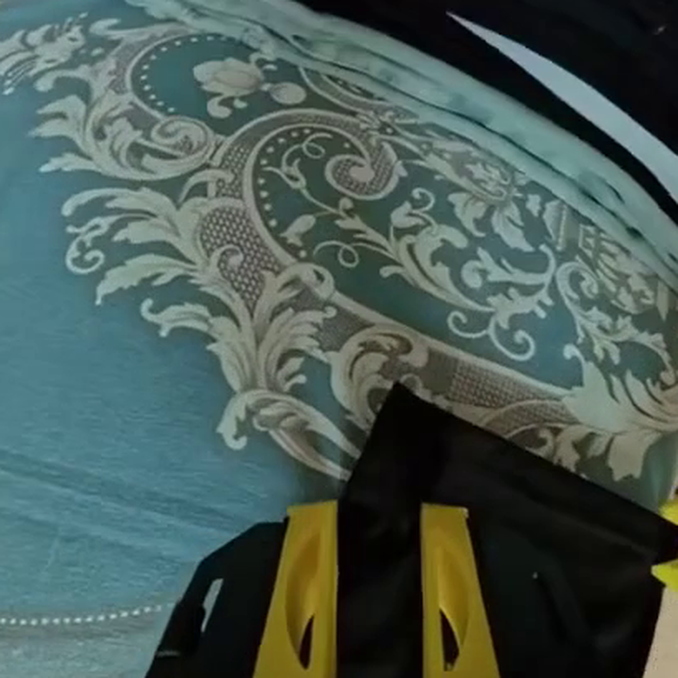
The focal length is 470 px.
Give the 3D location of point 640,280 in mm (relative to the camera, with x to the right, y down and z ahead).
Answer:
(152, -41, 218)

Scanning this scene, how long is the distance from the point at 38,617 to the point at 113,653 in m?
0.028

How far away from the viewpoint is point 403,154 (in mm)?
204

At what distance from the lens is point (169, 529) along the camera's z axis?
0.134 m

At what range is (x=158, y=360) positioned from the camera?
0.152m

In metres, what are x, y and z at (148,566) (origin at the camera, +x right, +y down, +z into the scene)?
(-0.063, 0.067, 0.129)

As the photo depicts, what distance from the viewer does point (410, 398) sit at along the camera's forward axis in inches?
6.32

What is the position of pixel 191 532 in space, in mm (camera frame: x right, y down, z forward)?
(-48, 58, 136)

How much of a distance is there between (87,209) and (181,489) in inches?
4.32

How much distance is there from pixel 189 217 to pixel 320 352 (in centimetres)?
7.0

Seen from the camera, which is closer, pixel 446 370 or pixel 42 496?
pixel 42 496

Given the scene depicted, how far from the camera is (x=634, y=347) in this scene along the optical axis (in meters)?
0.202

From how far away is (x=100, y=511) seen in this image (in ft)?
0.432

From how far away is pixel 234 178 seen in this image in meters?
0.181

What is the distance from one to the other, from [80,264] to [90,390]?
1.83 inches

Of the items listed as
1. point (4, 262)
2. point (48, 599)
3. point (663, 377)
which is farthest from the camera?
point (663, 377)

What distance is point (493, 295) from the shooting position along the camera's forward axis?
190mm

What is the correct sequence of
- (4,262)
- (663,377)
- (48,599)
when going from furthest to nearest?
(663,377) > (4,262) > (48,599)

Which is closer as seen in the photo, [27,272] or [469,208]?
[27,272]

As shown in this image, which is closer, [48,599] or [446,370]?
[48,599]

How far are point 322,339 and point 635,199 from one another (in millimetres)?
164

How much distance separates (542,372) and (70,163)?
0.673ft

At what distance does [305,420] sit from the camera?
0.156 m
